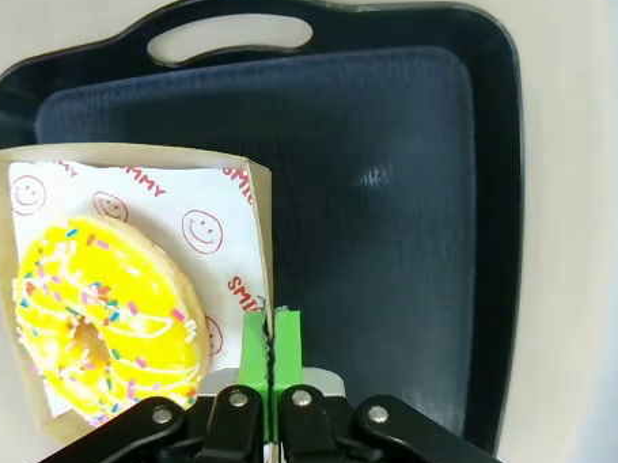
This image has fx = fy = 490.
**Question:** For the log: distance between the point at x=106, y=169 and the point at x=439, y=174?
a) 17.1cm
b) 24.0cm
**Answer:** a) 17.1cm

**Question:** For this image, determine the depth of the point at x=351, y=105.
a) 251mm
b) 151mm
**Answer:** a) 251mm

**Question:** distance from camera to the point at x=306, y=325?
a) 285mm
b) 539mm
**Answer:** a) 285mm

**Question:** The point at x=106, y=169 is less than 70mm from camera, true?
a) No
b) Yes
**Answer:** a) No

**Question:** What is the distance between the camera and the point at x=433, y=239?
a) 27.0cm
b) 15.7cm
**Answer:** a) 27.0cm

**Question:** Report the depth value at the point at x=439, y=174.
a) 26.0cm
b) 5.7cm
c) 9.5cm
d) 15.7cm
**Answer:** a) 26.0cm

